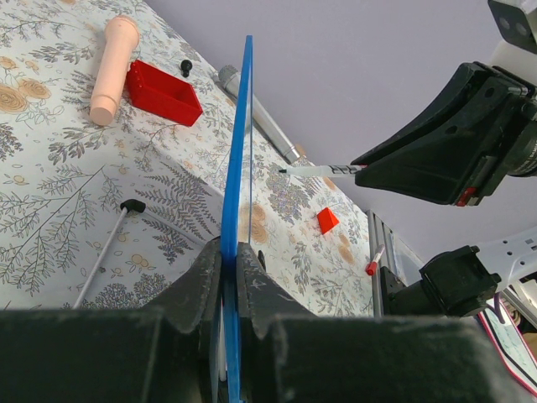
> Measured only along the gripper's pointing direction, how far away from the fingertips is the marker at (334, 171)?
Roughly 13.4 centimeters
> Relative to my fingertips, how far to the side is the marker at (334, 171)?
8.6 centimeters right
